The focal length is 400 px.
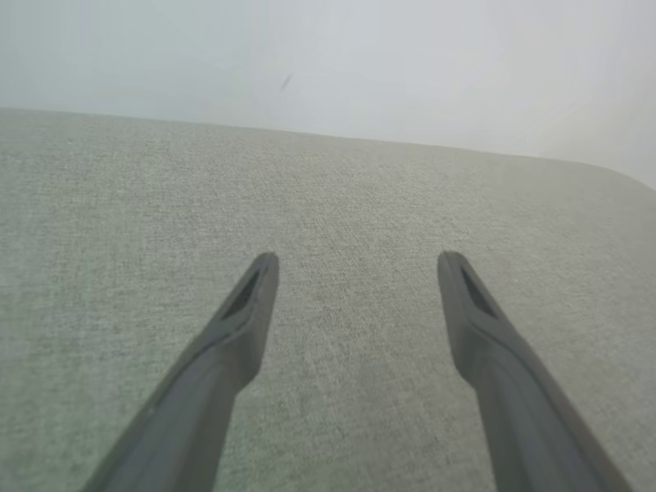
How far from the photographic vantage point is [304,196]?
0.715 ft

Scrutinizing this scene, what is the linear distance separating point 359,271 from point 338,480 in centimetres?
8.8

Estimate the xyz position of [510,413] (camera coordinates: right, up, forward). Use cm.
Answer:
(3.1, -2.9, 6.5)

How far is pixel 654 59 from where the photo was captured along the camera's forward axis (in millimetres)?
651

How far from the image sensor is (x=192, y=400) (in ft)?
0.221

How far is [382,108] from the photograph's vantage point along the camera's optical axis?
0.525 metres

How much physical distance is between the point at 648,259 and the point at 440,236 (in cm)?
18.2

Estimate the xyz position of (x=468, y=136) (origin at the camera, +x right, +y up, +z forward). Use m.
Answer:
(0.220, 0.171, 0.601)

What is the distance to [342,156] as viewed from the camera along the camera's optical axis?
0.291 m

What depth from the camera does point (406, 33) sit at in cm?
47.9

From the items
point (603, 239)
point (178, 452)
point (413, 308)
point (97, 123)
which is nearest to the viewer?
point (178, 452)

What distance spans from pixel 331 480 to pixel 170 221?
0.120 metres

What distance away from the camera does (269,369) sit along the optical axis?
12.2 cm

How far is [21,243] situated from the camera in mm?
141

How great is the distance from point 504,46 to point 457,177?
34.8cm

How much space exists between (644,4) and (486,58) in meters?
0.309

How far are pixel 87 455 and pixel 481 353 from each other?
93 mm

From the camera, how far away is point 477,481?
0.359 ft

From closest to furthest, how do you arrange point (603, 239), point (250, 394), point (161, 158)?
point (250, 394)
point (161, 158)
point (603, 239)

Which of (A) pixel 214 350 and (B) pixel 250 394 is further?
(B) pixel 250 394

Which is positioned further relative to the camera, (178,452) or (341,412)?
(341,412)

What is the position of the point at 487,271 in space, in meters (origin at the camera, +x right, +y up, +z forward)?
(0.083, -0.013, 0.198)

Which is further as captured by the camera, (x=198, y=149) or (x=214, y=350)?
(x=198, y=149)
